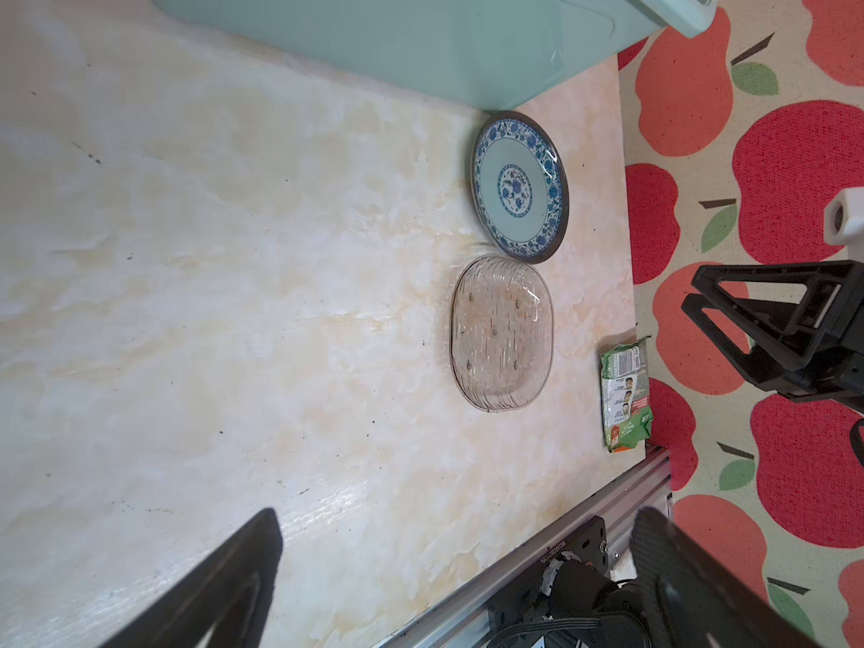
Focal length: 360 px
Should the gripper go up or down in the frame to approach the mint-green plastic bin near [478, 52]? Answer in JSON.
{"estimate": "up"}

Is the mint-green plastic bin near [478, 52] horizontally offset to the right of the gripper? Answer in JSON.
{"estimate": true}

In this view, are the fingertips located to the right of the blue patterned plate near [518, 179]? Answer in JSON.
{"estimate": false}

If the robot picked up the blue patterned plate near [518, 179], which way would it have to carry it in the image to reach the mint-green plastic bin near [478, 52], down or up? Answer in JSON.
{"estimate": "up"}

